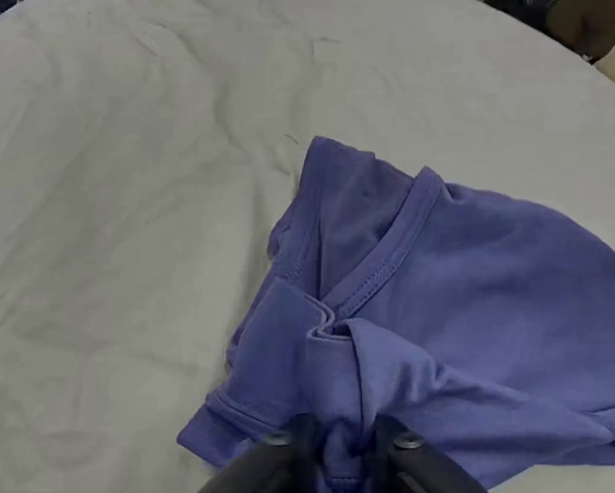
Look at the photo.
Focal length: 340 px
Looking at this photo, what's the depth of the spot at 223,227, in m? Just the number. 0.173
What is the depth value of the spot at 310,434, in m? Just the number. 0.087
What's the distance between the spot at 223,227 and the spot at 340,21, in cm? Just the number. 32.7
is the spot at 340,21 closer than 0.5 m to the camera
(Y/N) Y.
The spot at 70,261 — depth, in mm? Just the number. 149
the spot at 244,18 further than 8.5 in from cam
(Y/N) Y.
